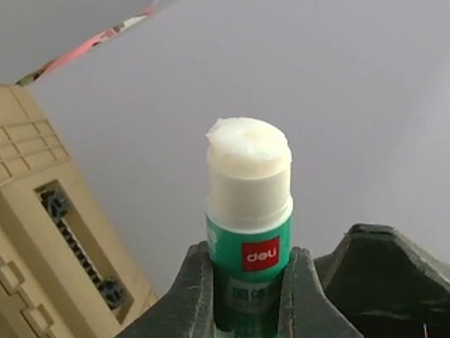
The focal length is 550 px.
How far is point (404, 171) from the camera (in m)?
0.81
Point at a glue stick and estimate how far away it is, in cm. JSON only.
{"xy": [250, 154], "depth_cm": 10.9}
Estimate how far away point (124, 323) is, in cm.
59.1
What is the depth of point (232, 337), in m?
0.10
